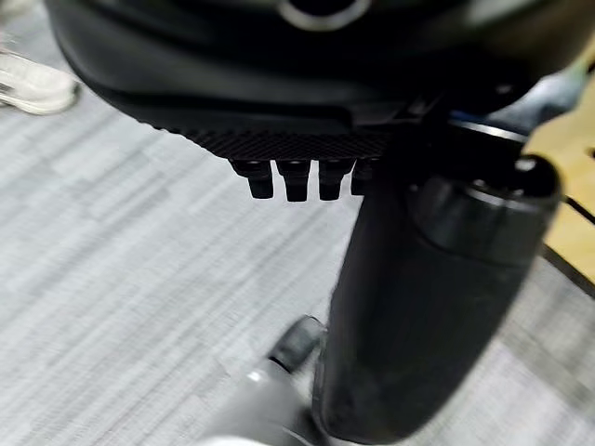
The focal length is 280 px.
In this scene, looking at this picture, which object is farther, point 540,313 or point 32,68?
point 32,68

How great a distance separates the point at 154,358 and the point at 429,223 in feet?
2.15

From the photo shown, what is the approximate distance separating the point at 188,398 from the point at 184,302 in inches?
7.09

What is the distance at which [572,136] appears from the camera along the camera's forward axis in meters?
0.39

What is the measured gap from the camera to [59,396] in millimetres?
532

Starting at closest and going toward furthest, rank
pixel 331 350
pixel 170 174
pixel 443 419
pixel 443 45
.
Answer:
pixel 443 45
pixel 331 350
pixel 443 419
pixel 170 174

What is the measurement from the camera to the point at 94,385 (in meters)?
0.54

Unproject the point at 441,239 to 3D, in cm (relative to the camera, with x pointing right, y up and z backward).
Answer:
(2.0, -0.1, -4.3)

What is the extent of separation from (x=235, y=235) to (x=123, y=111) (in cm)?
60.0

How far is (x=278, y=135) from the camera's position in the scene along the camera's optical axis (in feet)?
0.22

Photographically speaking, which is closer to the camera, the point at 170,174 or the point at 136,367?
the point at 136,367

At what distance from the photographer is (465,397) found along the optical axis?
0.54 meters

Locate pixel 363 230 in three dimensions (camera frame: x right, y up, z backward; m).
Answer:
(0.010, 0.001, -0.056)

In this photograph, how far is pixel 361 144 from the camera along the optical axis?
0.246ft

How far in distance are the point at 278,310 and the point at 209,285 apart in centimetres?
15.9

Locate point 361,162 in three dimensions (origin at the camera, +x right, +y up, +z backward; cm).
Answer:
(2.3, 3.4, -13.0)

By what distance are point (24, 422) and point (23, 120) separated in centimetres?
73.9

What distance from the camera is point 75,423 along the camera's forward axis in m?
0.52

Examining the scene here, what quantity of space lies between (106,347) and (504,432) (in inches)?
30.97

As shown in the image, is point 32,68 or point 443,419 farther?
point 32,68

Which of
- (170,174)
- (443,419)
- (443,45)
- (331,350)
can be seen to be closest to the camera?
(443,45)

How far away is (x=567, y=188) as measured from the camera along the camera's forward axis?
0.45m

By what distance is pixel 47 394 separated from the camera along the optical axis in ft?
1.75
